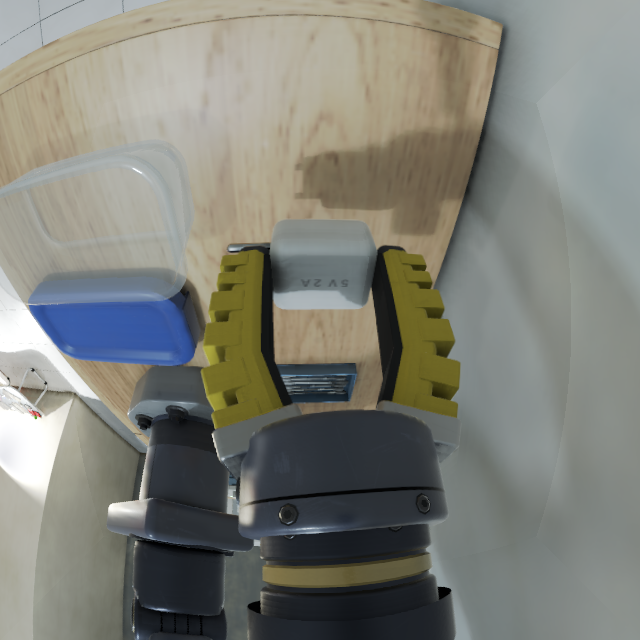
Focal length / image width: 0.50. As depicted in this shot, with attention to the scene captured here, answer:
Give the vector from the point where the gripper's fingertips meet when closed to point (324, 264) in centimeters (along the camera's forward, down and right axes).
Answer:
(0.2, -1.0, 0.0)

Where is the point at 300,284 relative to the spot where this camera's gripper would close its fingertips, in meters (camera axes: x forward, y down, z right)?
(0.009, -0.003, -0.010)

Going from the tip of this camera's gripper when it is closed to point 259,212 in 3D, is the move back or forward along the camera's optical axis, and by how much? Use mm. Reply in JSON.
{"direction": "forward", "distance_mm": 79}

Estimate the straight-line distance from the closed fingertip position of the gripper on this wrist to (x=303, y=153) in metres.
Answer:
0.10

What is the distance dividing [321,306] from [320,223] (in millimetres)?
36

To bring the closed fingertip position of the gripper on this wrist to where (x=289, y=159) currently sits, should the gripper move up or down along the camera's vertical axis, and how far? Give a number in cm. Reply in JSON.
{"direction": "up", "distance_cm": 8.5}

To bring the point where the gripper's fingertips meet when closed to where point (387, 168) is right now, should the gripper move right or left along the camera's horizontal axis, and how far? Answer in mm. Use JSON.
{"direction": "right", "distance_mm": 40}

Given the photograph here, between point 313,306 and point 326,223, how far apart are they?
36mm

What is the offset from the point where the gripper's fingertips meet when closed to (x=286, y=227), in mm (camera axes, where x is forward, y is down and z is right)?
(4, -26, -15)

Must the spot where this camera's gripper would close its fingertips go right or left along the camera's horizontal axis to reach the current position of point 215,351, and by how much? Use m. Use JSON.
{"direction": "left", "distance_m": 0.032}

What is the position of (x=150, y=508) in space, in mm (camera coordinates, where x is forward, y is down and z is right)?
(218, 165, -148)

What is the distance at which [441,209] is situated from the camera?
0.20 metres

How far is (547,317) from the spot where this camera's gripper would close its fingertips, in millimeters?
106

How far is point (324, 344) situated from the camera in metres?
0.31

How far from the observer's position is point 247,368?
0.08 meters

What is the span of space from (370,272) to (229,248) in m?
0.06

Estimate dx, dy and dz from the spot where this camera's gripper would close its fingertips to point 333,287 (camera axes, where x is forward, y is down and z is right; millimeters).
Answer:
(11, -2, 4)

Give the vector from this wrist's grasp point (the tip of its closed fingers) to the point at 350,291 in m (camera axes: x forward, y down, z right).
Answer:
(0.013, 0.000, 0.011)

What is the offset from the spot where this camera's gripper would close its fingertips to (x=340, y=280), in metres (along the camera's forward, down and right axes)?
(0.008, -0.005, 0.007)

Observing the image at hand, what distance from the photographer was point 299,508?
0.162ft
